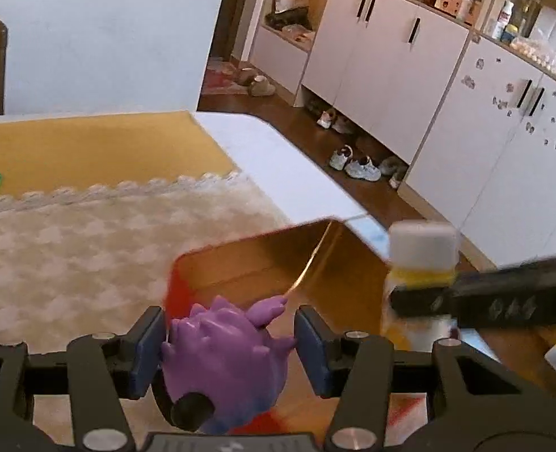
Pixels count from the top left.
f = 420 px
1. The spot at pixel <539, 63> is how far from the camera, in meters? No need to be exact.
1.54 m.
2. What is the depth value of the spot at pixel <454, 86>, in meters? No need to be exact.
1.85 m.
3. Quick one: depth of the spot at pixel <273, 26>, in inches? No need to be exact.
113 in.
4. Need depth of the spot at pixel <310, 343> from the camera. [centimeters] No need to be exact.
12 cm.
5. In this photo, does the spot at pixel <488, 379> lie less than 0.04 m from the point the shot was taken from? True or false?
False.
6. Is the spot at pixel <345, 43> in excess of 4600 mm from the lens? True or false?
False.
